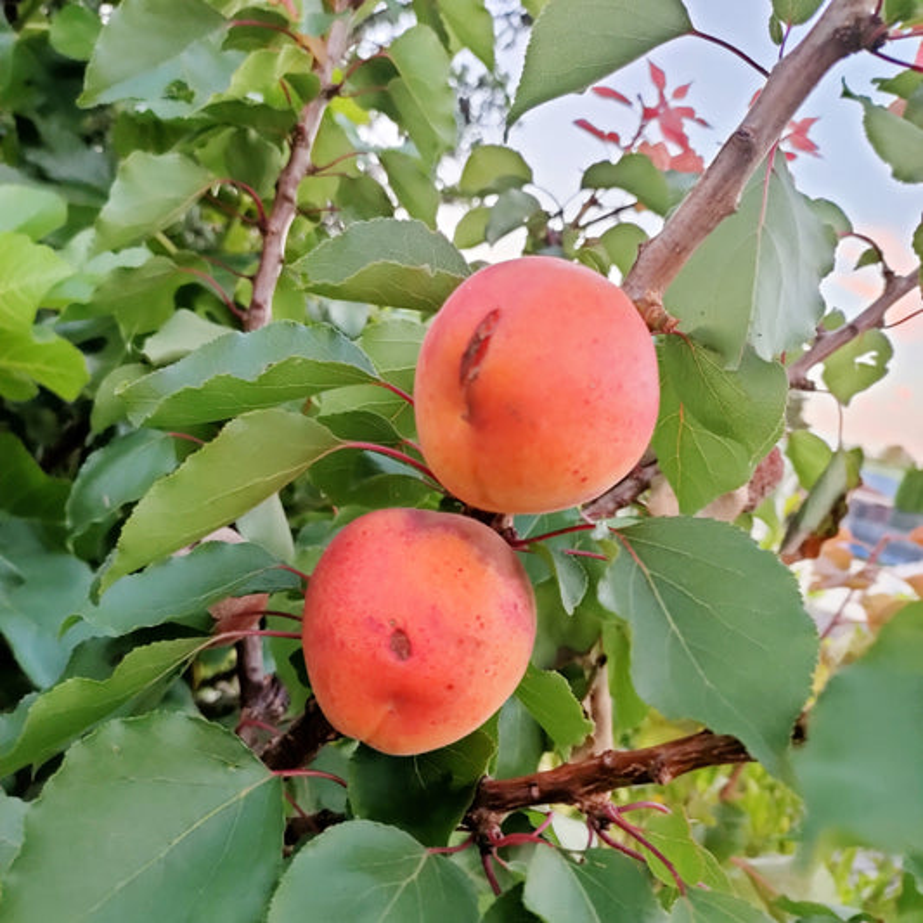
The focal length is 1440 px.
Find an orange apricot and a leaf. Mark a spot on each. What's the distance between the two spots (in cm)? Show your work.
Orange apricot: at (535, 387), depth: about 27.2 cm
Leaf: at (714, 631), depth: about 29.0 cm
Offset in the image plane: about 6.1 cm
Depth offset = 29.0 - 27.2 = 1.8 cm
Straight-line distance = sqrt(offset in the image plane^2 + depth offset^2) = sqrt(6.1^2 + 1.8^2) = 6.4 cm
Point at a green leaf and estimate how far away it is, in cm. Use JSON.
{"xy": [246, 374], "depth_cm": 31.1}
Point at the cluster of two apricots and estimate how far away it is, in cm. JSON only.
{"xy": [497, 451], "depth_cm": 27.6}
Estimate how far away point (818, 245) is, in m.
0.336
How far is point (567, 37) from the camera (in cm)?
31.7
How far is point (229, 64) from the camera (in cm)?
46.5
